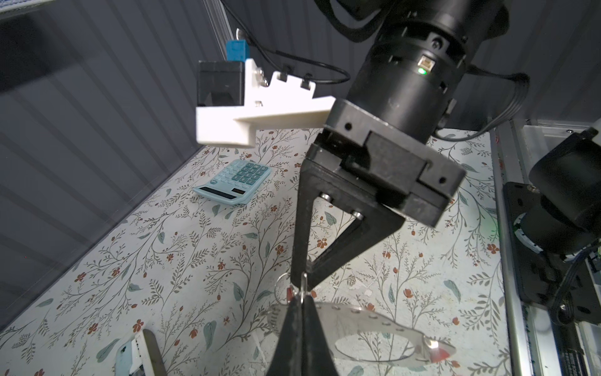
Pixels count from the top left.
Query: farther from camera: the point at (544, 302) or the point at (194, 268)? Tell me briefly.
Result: The point at (194, 268) is deeper.
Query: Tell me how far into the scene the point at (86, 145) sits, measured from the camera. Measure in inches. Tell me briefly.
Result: Around 17.4 inches.
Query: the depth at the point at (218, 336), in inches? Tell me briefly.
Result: I'd say 11.9 inches.
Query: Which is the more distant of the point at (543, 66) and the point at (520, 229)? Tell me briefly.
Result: The point at (543, 66) sits farther back.
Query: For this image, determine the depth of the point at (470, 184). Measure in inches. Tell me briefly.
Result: 15.5 inches from the camera.
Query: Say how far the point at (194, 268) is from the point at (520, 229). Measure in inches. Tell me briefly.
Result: They're about 20.5 inches apart.
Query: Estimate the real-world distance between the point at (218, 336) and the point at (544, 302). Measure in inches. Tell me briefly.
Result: Close to 16.6 inches.
